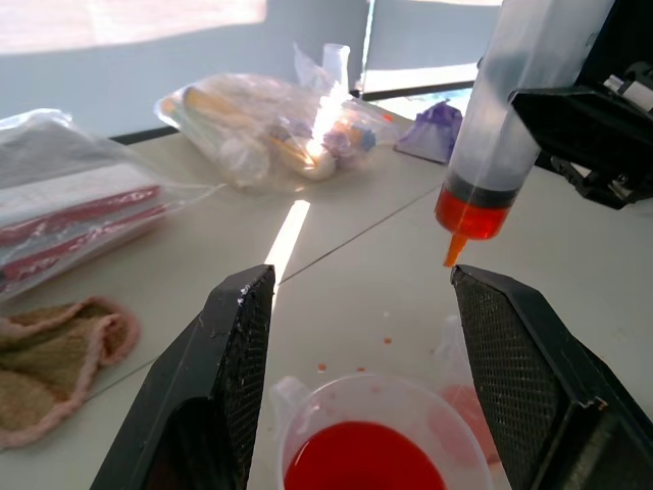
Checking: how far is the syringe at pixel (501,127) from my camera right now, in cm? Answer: Approximately 17.8 centimeters
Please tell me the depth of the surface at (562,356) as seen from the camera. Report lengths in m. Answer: Approximately 0.062 meters
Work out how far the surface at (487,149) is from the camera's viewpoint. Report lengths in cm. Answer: Approximately 18.8 centimeters
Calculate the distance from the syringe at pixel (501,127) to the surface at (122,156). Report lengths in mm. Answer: Approximately 439 millimeters
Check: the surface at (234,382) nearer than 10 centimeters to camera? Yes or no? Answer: Yes
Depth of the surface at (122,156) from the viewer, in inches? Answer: Approximately 18.8 inches
